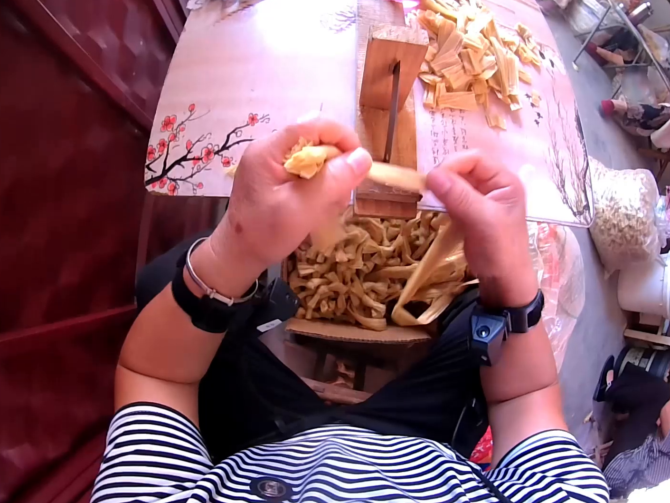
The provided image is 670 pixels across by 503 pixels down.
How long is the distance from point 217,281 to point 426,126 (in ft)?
0.847

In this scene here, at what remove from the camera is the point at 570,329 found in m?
0.524

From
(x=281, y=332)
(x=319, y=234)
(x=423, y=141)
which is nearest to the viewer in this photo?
(x=319, y=234)

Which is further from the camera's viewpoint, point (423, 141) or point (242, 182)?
point (423, 141)

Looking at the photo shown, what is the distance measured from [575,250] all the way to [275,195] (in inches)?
26.98

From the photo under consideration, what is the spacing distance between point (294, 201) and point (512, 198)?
16.5cm

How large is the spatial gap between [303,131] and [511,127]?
0.966 feet

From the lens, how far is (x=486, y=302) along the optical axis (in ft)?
0.777

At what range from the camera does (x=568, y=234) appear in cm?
50.2

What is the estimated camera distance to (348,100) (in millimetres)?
280

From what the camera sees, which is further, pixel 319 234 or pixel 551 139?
pixel 551 139

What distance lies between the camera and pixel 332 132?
16.6cm

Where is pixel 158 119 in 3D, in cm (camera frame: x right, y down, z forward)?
(-20.3, -15.0, 26.5)

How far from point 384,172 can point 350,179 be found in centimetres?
4.0

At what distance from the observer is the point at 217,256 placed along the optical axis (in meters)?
0.187

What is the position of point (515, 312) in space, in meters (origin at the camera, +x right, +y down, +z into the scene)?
(0.167, 0.058, 0.228)

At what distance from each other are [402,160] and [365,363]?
2.067 ft

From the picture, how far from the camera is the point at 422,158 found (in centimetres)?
28.7

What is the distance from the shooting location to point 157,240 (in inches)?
17.18

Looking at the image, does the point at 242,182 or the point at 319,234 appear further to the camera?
the point at 319,234

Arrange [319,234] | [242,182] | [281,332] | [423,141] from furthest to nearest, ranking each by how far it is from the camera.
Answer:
[281,332] → [423,141] → [319,234] → [242,182]

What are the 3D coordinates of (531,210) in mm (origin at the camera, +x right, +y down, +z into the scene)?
(243, -48, 299)

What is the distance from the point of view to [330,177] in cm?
16.3
